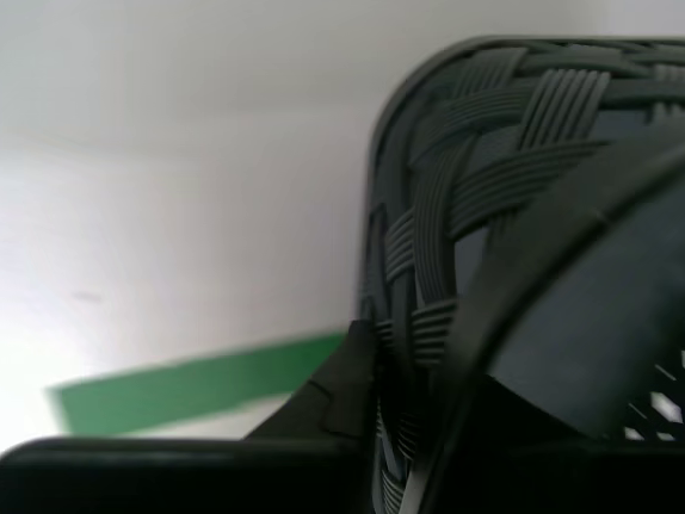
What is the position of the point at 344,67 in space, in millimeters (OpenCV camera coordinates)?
(0, -52, 127)

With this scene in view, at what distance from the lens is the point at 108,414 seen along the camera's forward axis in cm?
13.6

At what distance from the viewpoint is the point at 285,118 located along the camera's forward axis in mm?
126

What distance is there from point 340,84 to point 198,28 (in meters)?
0.039

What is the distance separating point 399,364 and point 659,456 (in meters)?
0.058

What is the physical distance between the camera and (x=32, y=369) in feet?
0.427

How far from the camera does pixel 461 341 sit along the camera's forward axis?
7.6cm

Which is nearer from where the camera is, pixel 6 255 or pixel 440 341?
pixel 440 341

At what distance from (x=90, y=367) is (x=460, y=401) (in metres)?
0.113

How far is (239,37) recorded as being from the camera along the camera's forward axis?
0.119m

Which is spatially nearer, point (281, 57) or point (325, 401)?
point (325, 401)

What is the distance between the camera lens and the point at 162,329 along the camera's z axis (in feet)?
0.454

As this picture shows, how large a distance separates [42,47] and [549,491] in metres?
0.135

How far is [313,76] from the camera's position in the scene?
0.411 ft

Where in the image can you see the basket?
(508, 211)

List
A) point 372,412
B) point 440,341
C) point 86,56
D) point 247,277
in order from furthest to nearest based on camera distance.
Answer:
point 247,277, point 86,56, point 440,341, point 372,412

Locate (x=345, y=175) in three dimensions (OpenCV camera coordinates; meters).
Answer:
(0.001, -0.024, 0.139)

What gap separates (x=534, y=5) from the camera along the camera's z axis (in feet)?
0.450
